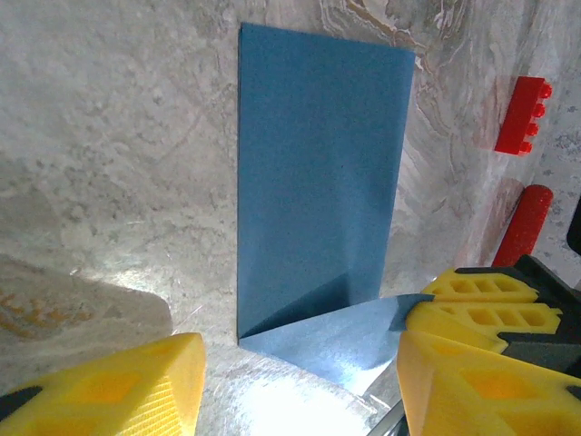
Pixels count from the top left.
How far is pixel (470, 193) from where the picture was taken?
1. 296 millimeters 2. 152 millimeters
1

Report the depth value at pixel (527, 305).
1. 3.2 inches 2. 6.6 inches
2

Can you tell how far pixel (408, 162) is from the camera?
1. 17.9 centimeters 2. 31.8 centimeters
1

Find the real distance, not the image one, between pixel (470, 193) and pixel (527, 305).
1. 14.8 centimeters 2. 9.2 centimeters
1

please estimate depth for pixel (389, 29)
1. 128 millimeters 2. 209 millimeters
1

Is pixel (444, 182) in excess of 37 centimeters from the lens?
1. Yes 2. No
2

